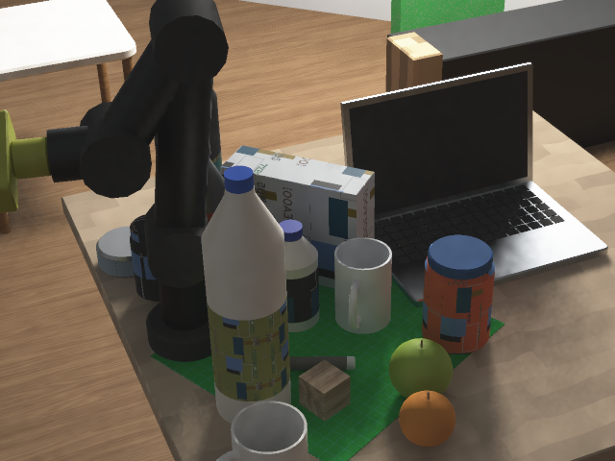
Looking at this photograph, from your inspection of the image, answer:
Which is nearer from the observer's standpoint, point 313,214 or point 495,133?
point 313,214

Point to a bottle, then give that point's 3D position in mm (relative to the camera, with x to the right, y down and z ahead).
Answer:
(246, 299), at (-64, 72, 1163)

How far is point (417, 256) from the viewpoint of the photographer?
151.9 centimetres

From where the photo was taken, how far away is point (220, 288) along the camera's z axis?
1164mm

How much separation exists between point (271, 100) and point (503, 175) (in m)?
1.964

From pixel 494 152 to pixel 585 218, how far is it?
164 mm

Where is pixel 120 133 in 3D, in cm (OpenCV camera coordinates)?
(-20.1, -10.5, 118.9)

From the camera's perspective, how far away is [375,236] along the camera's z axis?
1565mm

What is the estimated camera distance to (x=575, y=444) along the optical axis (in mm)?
1231

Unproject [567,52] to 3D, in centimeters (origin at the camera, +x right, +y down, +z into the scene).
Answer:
(71.1, -48.8, 302.9)

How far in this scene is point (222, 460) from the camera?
3.689 ft

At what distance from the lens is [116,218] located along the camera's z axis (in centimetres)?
164.7

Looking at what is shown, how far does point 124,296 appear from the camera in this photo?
4.867ft

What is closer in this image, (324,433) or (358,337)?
(324,433)

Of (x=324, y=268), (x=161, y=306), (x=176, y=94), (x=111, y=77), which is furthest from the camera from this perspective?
(x=111, y=77)

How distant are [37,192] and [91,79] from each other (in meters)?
0.733

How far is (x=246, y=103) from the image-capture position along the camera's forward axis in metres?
3.538

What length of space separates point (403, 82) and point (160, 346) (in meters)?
1.440

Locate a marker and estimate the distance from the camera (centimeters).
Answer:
(315,360), 133.6 centimeters
